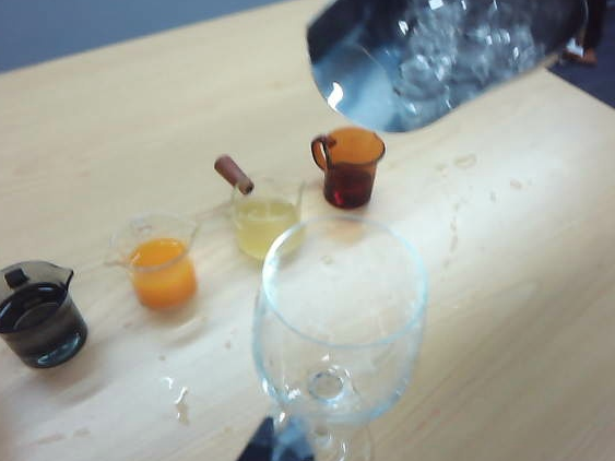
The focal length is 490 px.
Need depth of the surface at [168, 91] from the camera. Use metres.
About 0.616 meters.
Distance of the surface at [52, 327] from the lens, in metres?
That's 0.351 meters.
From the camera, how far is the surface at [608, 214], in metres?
It's roughly 0.502 meters from the lens.
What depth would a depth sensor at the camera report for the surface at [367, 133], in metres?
That's 0.478 meters.
